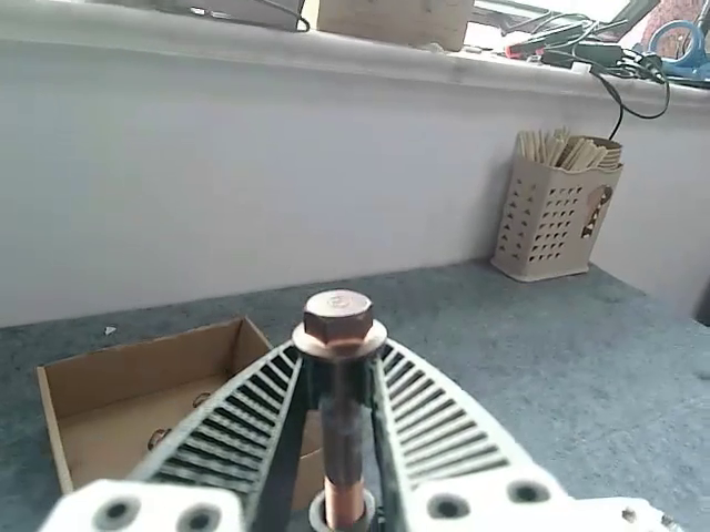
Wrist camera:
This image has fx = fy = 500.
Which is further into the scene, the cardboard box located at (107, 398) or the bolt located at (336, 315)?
The more distant is the cardboard box.

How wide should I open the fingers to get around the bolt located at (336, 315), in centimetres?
Looks like 1.6 cm.

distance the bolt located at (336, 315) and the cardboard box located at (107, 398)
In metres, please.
About 0.313 m, straight-line.

